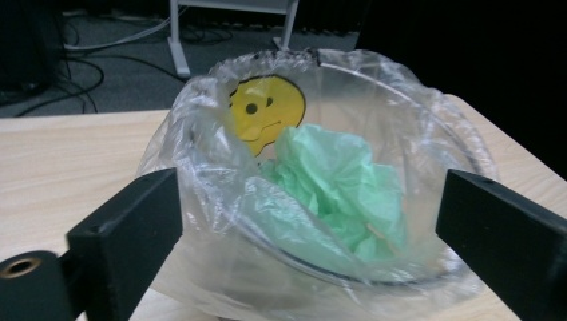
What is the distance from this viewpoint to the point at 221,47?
6.656ft

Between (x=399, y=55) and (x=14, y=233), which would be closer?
(x=14, y=233)

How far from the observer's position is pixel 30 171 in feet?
0.92

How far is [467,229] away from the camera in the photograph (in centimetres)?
8.7

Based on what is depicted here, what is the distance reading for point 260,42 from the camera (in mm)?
2225

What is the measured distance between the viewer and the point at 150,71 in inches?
61.16

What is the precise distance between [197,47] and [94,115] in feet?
5.87

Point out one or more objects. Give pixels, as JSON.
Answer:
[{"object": "crumpled green bag", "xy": [333, 187]}, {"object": "clear plastic bag", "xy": [199, 154]}]

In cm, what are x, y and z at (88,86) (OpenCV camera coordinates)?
(-91.4, -35.0, 135.2)

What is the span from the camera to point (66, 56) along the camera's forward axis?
1.43 metres

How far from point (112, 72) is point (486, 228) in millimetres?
1734

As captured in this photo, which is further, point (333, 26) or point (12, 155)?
point (333, 26)

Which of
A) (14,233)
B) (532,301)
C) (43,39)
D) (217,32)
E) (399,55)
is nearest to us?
(532,301)

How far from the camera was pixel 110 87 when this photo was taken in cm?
138.3

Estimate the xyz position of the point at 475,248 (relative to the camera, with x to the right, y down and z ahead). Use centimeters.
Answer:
(5.5, 2.5, 8.3)

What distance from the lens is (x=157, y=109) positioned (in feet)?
4.46

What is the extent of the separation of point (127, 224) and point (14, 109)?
4.824 ft
